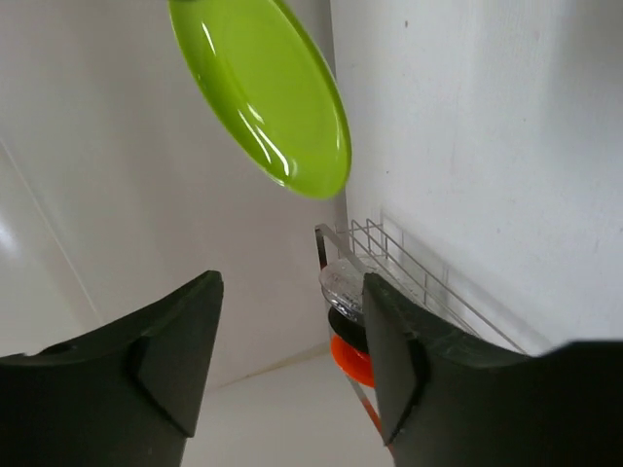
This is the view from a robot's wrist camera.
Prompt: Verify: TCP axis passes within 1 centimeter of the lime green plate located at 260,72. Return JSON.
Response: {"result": false}

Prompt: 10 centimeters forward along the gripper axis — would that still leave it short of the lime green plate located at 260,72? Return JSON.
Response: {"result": true}

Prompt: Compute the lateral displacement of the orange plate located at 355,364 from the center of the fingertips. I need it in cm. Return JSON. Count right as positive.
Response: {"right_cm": 8.0}

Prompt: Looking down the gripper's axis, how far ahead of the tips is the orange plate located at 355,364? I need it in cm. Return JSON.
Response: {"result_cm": 12.8}

